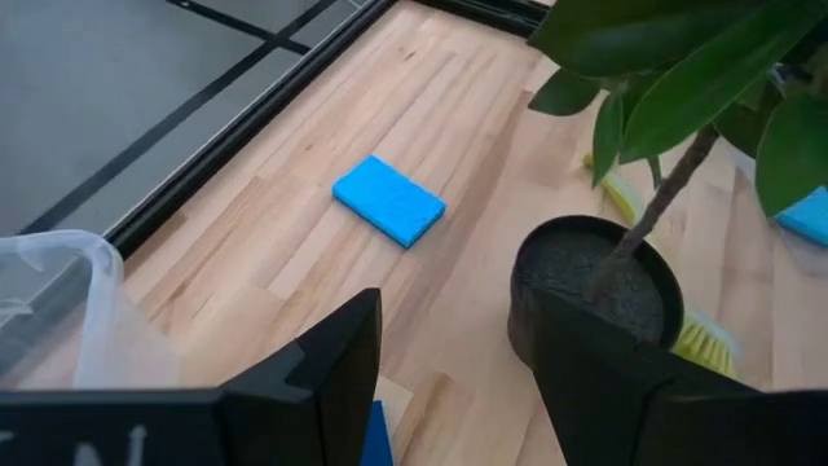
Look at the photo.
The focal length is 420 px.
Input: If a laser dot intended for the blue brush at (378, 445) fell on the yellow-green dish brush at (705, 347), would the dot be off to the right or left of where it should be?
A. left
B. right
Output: B.
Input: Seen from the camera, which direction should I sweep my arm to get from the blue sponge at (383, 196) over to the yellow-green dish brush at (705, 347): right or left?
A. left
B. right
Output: B.
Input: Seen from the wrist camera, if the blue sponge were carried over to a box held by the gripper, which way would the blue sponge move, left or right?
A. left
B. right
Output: B.
